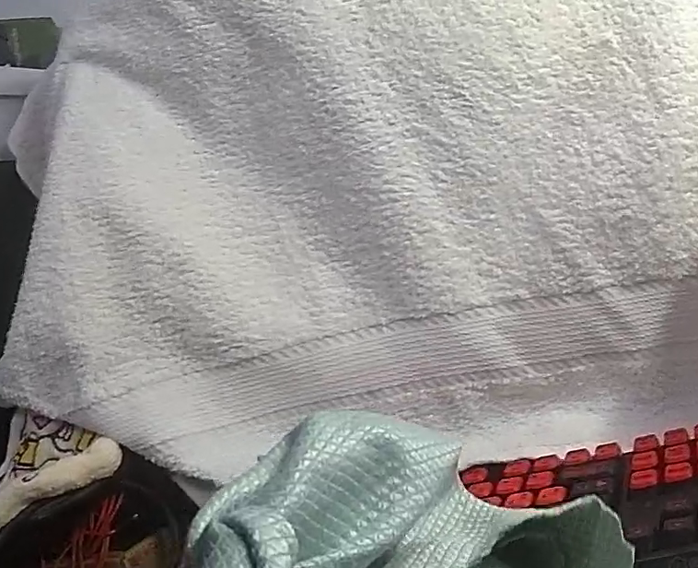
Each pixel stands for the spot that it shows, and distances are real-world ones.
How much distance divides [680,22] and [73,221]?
1.293 feet

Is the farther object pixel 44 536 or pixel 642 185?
pixel 44 536

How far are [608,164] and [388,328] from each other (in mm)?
163

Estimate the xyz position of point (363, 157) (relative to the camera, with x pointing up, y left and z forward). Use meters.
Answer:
(0.076, -0.010, 0.406)

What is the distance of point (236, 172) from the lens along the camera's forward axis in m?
0.430

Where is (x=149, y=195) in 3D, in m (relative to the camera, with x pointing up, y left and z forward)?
(0.060, 0.125, 0.428)

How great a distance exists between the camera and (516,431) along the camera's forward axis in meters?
0.400

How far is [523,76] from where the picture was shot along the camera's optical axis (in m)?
0.380

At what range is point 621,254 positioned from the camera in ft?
1.209

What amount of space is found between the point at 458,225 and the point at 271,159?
0.397 feet

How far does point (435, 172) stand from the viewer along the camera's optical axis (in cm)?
39.8

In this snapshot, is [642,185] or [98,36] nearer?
[642,185]

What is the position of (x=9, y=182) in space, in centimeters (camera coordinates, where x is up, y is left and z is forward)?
(10.3, 29.7, 56.0)

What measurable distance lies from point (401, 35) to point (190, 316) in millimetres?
216

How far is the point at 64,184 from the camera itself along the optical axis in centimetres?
42.8

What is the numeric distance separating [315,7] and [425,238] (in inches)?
6.17

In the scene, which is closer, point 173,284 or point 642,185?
point 642,185

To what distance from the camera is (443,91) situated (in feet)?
1.282

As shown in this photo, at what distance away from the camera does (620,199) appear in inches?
14.35

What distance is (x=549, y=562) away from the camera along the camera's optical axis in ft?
0.517

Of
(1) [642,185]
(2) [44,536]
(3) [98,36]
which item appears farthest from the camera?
(3) [98,36]

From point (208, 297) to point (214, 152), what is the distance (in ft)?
0.312

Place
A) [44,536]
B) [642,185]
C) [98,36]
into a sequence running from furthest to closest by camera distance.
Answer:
[98,36] → [44,536] → [642,185]
